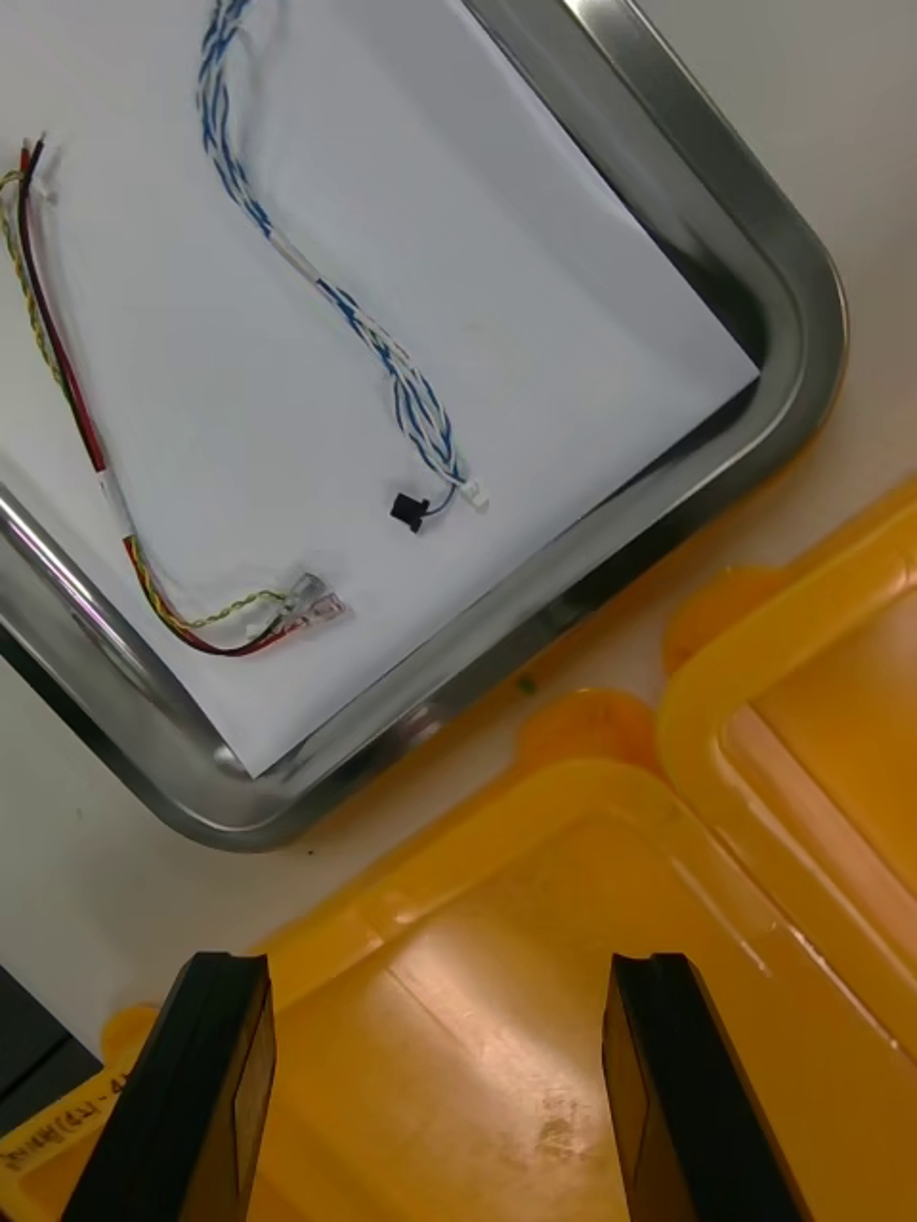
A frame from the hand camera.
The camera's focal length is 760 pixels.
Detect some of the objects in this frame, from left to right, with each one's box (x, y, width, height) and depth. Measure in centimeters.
metal tray: [0, 0, 846, 852], 17.4 cm
white paper sheet: [0, 0, 757, 773], 24.4 cm
yellow plastic bin: [0, 693, 917, 529], 29.9 cm
red black yellow cable: [0, 137, 344, 522], 25.5 cm
blue white wire harness: [197, 0, 292, 533], 23.1 cm
yellow plastic bin: [657, 481, 260, 575], 23.7 cm

